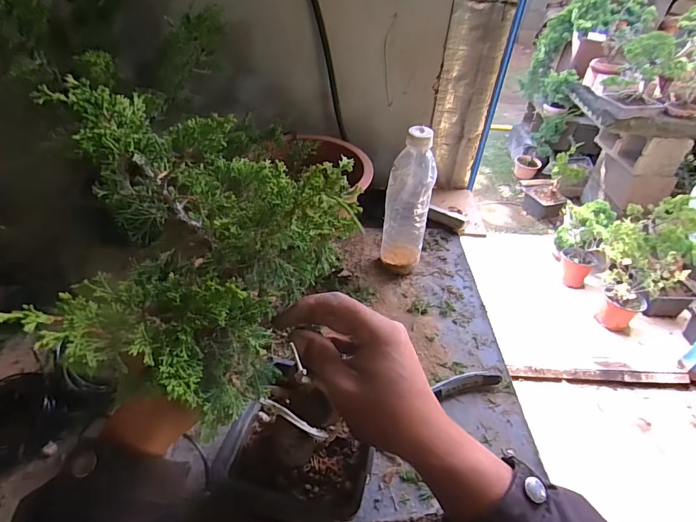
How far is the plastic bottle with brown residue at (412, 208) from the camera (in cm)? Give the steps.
Endpoints: (424, 126), (393, 271)
True size ≈ 20.2 cm
Apparent size = √((424 - 393)² + (271 - 126)²) = 148 px
Focal length ≈ 410 px
Depth = focal length × true size / apparent size = 410 × 20.2 / 148 = 56.0 cm
